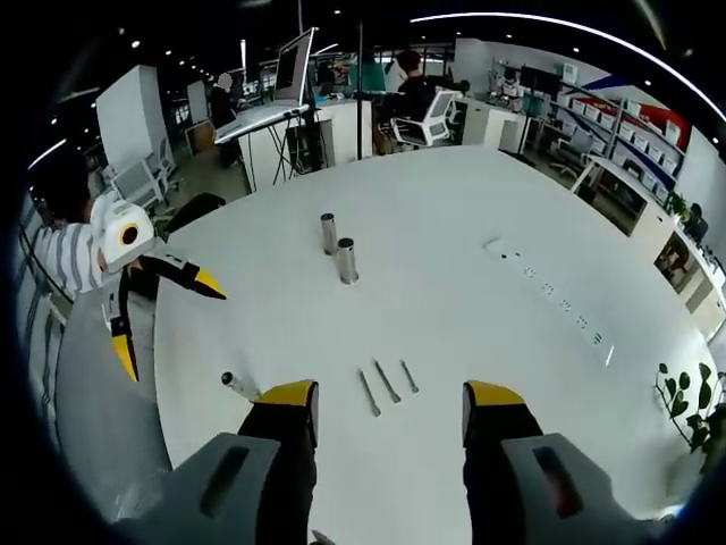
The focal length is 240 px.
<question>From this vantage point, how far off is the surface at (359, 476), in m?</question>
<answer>Approximately 0.169m.</answer>
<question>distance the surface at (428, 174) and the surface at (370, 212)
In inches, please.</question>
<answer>Straight line: 9.6in.</answer>
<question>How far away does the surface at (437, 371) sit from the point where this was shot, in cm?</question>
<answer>It's 24.5cm away.</answer>
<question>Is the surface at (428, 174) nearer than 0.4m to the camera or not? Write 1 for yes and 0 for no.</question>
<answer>0</answer>
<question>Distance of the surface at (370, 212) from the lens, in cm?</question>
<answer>The depth is 44.5cm.</answer>
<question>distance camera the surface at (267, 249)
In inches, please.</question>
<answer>Somewhere near 14.9in.</answer>
